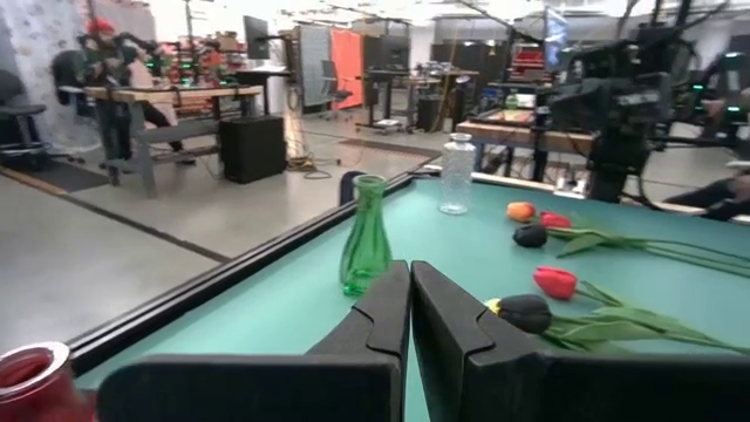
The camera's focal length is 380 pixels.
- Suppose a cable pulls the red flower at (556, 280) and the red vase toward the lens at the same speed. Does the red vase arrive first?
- Yes.
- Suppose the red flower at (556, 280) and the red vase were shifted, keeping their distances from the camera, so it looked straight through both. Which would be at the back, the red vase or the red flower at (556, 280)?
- The red flower.
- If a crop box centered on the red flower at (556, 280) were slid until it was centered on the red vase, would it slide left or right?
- Left.
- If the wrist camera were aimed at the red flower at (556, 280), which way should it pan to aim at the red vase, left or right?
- Left.
